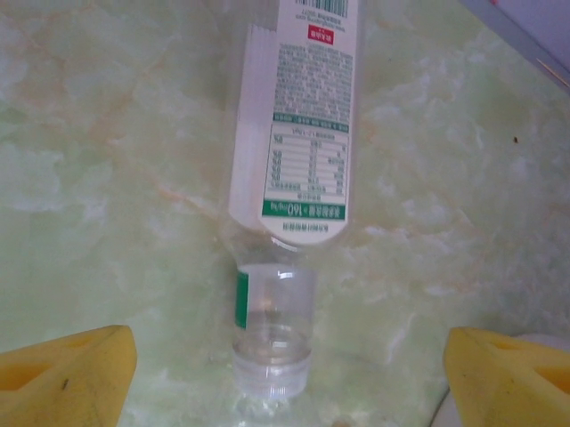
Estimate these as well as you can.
### Check whether the surface at (240, 317) lies at a greater depth than the surface at (266, 406).
no

### Say which is nearer to the lens: the white-labelled bottle or the surface at (223, 78). Tell me briefly.
the white-labelled bottle

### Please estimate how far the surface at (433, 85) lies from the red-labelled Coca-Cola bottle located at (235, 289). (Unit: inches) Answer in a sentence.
I'd need a view that shows the red-labelled Coca-Cola bottle, and this one doesn't.

### closer one? the surface at (52, 221) / the surface at (124, 365)
Tell me briefly.
The surface at (124, 365), I think.

